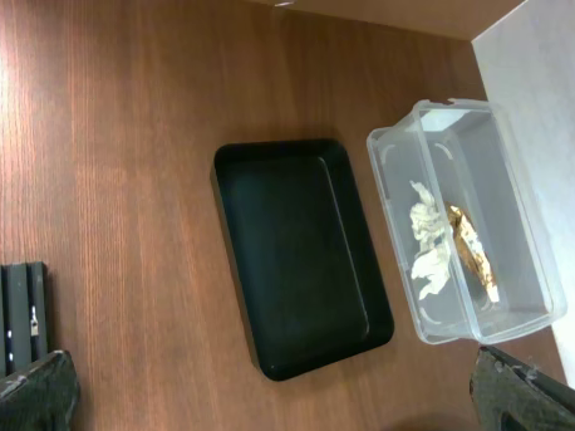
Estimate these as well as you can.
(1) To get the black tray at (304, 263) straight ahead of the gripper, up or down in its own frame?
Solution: down
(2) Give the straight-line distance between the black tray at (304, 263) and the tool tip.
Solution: roughly 421 mm
